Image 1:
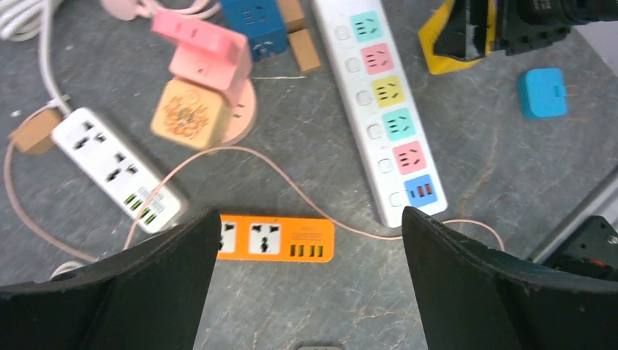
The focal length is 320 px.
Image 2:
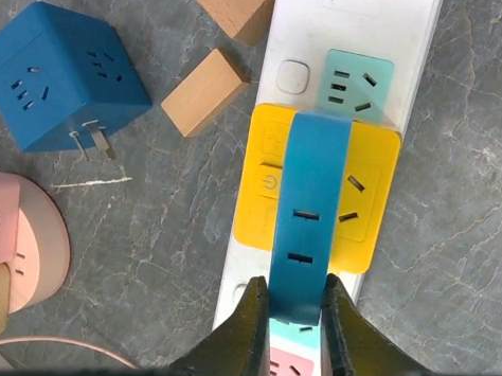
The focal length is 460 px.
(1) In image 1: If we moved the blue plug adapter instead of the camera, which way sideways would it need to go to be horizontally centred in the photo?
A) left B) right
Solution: A
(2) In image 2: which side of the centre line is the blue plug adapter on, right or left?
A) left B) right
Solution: A
